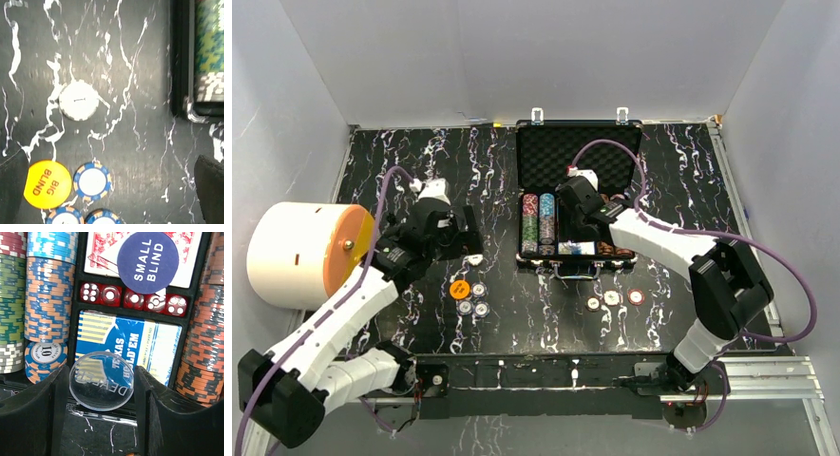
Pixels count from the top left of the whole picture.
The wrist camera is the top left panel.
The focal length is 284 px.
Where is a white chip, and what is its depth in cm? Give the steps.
Location: (78, 100)
Opposite edges: (65, 87), (92, 114)
Span in pixels = √((92 − 65)² + (114 − 87)²) = 38 px
Physical span ≈ 3.8 cm
Distance = focal length × physical span / span in pixels = 284 × 3.8 / 38 = 28.4 cm
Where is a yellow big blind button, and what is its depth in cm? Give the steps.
Location: (48, 183)
Opposite edges: (44, 209), (53, 161)
Span in pixels = √((53 − 44)² + (209 − 161)²) = 49 px
Physical span ≈ 4.9 cm
Distance = focal length × physical span / span in pixels = 284 × 4.9 / 49 = 28.4 cm
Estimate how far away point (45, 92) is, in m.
0.28
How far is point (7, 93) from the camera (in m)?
0.27
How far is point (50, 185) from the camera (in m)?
0.28
